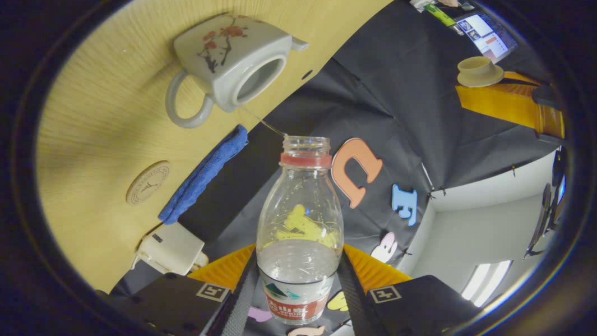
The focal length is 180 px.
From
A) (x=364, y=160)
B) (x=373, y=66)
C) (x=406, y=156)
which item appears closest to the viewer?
(x=373, y=66)

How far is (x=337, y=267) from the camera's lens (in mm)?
107

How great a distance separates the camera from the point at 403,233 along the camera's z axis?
1.05 m

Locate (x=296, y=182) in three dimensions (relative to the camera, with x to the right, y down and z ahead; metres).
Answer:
(-0.001, 0.010, 0.108)

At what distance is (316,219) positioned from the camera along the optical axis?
10.1cm

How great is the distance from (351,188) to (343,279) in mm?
808

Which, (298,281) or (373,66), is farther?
(373,66)

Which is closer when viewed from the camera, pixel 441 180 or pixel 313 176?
pixel 313 176

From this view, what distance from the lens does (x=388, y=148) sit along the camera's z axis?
3.252 feet

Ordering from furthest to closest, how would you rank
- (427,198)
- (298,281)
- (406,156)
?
(427,198), (406,156), (298,281)

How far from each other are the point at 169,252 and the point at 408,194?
1368 mm

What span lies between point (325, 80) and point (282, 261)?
996 mm

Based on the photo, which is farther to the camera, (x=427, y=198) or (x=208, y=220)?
(x=427, y=198)

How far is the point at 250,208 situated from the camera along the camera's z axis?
65.6cm

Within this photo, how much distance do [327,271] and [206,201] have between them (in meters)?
0.62

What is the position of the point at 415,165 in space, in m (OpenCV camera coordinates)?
(0.848, -0.021, 1.102)

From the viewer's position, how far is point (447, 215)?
79.27 inches

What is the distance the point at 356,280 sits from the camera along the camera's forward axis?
0.266 feet

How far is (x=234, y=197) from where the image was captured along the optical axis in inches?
25.07

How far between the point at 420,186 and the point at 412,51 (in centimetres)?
107.6

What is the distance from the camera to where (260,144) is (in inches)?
27.40

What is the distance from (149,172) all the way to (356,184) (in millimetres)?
862

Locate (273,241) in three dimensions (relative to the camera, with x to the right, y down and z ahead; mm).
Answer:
(-16, 52, 102)
